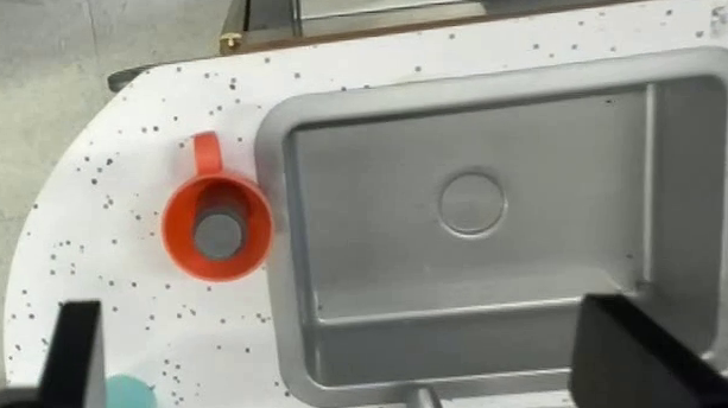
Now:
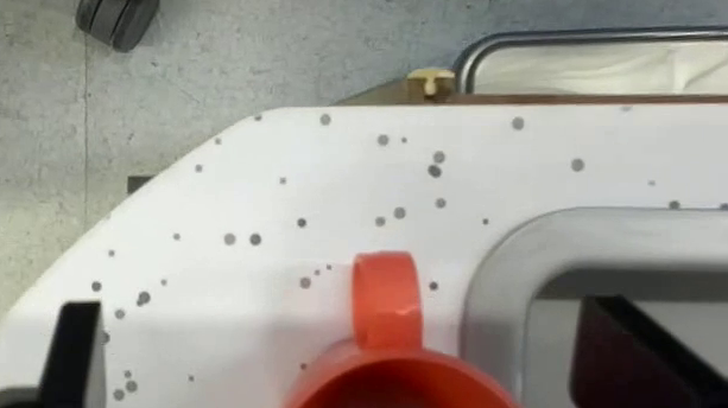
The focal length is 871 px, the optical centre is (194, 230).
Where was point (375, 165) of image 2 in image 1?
[205, 87]
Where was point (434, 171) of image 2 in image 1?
[232, 87]
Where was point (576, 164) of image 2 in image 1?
[296, 75]
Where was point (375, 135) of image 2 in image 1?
[202, 73]
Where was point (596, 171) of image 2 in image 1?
[306, 77]
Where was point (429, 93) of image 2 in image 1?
[230, 45]
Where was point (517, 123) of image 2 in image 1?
[266, 60]
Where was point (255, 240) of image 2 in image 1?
[156, 128]
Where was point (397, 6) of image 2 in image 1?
out of view
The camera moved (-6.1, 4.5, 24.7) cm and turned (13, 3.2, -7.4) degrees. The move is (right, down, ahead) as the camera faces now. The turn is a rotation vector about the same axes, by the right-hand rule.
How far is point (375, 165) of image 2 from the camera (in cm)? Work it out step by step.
Match in image 1: (205, 87)
Lens distortion: small
Corrected for the turn = (205, 87) rotated by (-13, -3.2, 7.4) degrees = (162, 285)
Parallax in x = 162 − 375 = -213 px
Pixels from centre = 162 − 194 = -32 px
Depth = (focal length × move right − pixels from centre × move ahead) ÷ parallax = (871 × (-6.1) − (-32) × 24.7) ÷ (-213) = (-5313.1 − (-790.4)) ÷ (-213) = -4522.7 ÷ (-213) = 21.2 cm
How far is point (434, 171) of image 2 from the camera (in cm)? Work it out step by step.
Match in image 1: (232, 87)
Lens distortion: small
Corrected for the turn = (232, 87) rotated by (-13, -3.2, 7.4) degrees = (188, 288)
Parallax in x = 188 − 434 = -246 px
Pixels from centre = 188 − 194 = -6 px
Depth = (focal length × move right − pixels from centre × move ahead) ÷ parallax = (871 × (-6.1) − (-6) × 24.7) ÷ (-246) = (-5313.1 − (-148.2)) ÷ (-246) = -5164.9 ÷ (-246) = 21.0 cm
